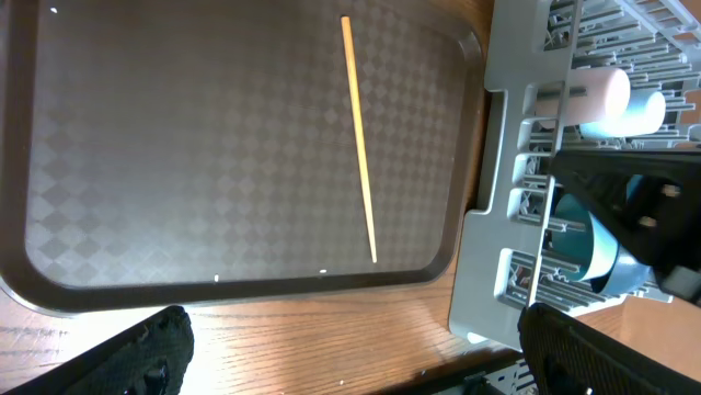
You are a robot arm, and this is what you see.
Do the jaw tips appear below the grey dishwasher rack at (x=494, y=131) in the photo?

Yes.

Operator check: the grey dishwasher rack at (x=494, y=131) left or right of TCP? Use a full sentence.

Aligning the TCP with the grey dishwasher rack at (x=494, y=131) requires a shift to the right.

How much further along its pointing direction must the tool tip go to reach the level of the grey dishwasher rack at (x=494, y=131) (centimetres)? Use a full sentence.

Along the gripper's pointing direction, the grey dishwasher rack at (x=494, y=131) lies ahead of the fingertips by 34.7 centimetres.

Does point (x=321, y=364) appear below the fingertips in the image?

Yes.

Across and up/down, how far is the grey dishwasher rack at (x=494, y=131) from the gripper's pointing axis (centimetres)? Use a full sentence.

To line the gripper up with the grey dishwasher rack at (x=494, y=131) in its own frame, it should move 16.9 centimetres to the right and 4.3 centimetres down.

